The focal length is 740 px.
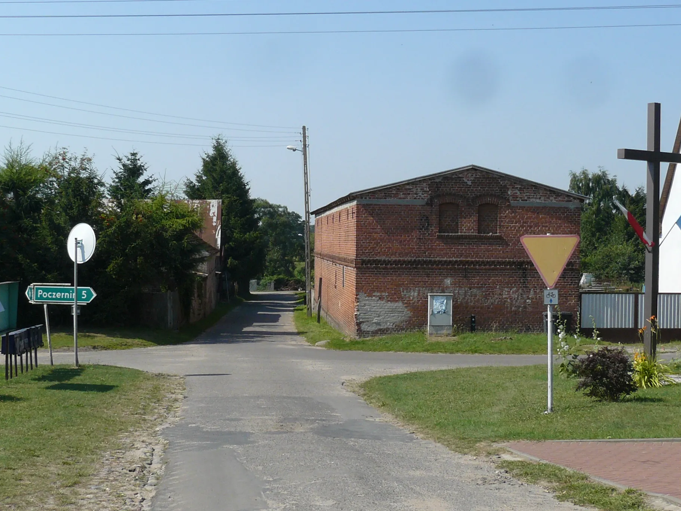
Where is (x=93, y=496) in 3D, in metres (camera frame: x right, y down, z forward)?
(-2.25, 2.20, 6.82)

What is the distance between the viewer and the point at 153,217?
29.4 m

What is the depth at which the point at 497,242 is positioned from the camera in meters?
25.6

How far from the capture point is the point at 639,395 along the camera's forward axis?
39.5 feet

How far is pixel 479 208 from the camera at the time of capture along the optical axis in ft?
84.4

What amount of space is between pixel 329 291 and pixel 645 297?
2319 centimetres

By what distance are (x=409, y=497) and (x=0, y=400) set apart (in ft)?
26.2

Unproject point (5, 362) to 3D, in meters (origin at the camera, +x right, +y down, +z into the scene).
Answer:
(-7.25, 2.31, 16.19)

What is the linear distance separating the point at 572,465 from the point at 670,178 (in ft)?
101

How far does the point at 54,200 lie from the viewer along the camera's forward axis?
91.4 feet

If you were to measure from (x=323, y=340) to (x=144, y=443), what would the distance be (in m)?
18.0

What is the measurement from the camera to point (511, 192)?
25.6 metres

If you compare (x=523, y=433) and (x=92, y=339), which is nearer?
(x=523, y=433)

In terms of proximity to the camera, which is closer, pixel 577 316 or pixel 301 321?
pixel 577 316

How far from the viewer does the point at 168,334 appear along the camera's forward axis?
1113 inches

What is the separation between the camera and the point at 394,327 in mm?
25581

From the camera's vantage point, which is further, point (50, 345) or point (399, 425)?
point (50, 345)

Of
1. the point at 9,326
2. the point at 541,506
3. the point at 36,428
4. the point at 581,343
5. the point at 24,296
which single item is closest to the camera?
the point at 541,506

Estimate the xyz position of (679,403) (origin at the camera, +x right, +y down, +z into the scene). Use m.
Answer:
(5.10, 2.23, 11.08)

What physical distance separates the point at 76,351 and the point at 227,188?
4722 centimetres

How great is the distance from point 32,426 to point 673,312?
22668mm

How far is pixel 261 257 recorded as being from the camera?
64563mm

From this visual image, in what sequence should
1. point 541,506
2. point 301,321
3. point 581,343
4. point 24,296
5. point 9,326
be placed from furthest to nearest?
point 301,321, point 24,296, point 581,343, point 9,326, point 541,506
